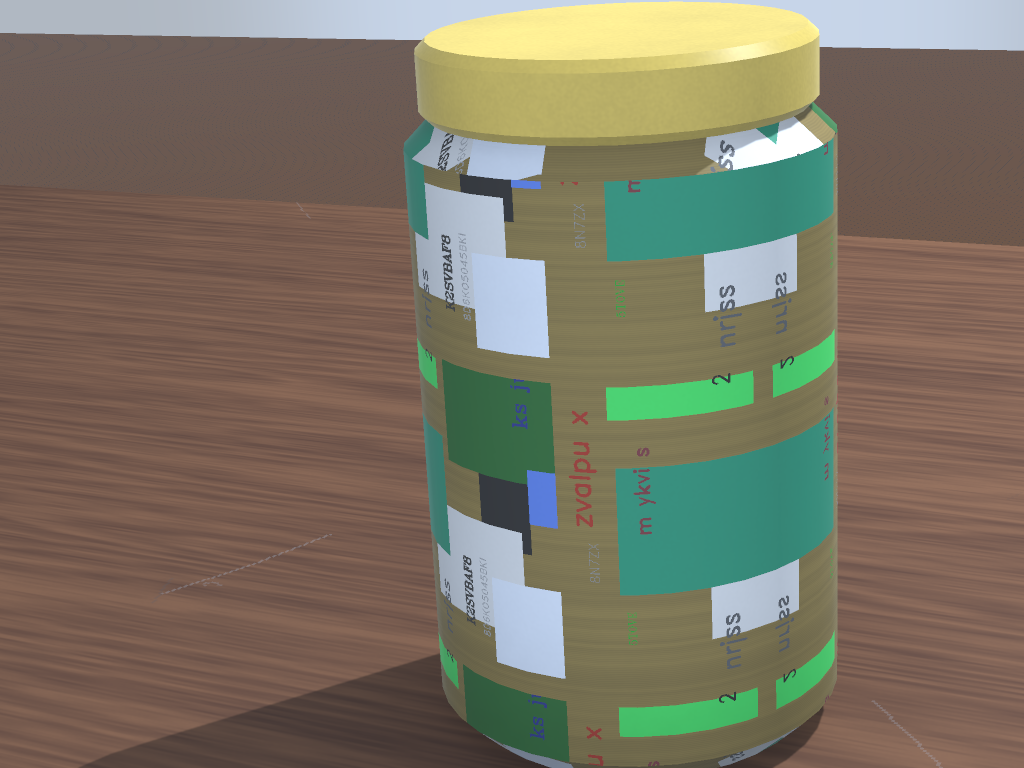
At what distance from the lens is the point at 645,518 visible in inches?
13.56

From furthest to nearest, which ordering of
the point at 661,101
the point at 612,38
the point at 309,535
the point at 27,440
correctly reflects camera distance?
the point at 27,440, the point at 309,535, the point at 612,38, the point at 661,101

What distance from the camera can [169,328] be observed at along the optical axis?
679 mm

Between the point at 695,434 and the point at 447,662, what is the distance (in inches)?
3.12

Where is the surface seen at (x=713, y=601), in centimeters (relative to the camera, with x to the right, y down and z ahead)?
(3.7, 4.0, 35.2)

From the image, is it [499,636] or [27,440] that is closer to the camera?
[499,636]

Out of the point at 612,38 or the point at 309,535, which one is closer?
the point at 612,38

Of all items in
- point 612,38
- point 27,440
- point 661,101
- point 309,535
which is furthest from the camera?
point 27,440

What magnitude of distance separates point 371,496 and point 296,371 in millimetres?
118

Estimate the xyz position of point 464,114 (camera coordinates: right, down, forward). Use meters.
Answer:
(-0.008, -0.048, 0.337)

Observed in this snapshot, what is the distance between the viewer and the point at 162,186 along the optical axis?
3944 millimetres

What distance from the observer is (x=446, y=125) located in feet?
1.12

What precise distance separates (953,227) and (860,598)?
2935 mm

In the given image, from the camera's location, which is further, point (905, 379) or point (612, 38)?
point (905, 379)

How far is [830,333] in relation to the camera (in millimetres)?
359

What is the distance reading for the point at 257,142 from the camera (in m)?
4.34

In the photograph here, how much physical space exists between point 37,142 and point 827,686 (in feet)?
14.17

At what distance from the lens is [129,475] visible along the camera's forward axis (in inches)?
21.28

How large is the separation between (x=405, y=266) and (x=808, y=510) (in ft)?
1.32

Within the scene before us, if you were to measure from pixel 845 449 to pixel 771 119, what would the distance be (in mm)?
210

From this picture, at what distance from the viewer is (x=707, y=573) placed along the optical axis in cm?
35.0

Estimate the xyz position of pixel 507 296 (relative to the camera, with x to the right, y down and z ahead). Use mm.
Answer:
(-1, -16, 338)

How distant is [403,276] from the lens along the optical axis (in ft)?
2.39
